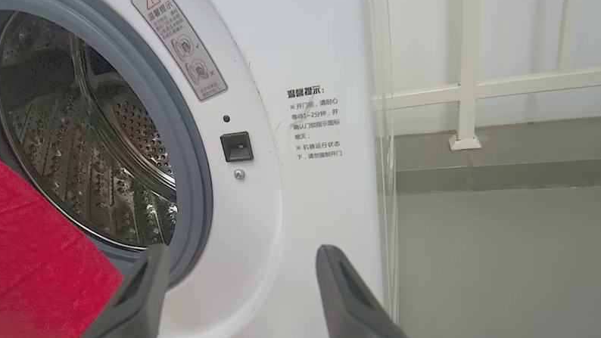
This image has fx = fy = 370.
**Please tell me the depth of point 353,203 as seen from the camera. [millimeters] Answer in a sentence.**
The range from the camera to point 353,203 is 245 mm.

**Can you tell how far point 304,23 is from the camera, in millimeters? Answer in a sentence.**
Along the camera's viewing axis, point 304,23 is 203 mm out.

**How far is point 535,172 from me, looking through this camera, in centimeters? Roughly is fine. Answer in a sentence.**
Looking through the camera, point 535,172 is about 90 cm away.

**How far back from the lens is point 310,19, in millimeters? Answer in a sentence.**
From the lens, point 310,19 is about 202 mm away.

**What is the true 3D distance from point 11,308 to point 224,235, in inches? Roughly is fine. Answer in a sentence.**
Point 11,308 and point 224,235 are 6 in apart.

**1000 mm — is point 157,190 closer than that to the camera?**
yep

